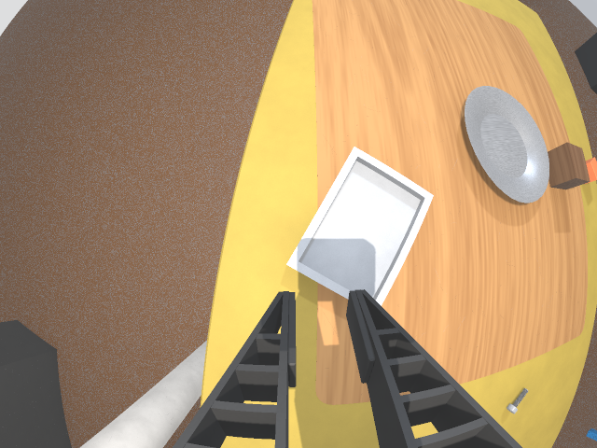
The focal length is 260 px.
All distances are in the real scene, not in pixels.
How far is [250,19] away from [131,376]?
1618mm

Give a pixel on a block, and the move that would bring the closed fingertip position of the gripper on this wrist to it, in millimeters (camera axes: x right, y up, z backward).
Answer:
(567, 167), offset (328, 101, -105)

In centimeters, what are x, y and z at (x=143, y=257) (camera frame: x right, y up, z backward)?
(-54.7, -11.7, -81.5)

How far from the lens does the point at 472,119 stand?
0.753 feet

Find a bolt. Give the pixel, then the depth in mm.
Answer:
(516,402), 189 mm

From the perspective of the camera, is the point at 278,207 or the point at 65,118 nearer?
the point at 278,207

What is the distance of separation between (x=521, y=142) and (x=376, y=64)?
0.210 metres

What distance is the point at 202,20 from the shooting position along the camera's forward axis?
97.6cm

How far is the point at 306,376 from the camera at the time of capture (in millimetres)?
204

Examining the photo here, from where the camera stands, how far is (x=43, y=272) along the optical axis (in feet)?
2.588

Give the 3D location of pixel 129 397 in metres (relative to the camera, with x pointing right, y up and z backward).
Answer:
(-0.668, -0.682, -0.733)

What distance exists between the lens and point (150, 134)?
2.889 ft

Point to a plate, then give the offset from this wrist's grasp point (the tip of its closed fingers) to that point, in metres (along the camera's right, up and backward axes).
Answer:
(507, 143), offset (0.243, 0.127, -0.141)

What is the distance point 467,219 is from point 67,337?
136.9cm

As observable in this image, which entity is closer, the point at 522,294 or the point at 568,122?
the point at 522,294

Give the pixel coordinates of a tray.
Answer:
(362,229)

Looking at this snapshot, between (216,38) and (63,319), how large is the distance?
141.7 centimetres

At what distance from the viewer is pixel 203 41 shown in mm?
952

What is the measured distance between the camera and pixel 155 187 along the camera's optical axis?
851 mm

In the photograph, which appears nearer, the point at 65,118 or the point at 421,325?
the point at 421,325

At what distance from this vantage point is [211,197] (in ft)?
2.787
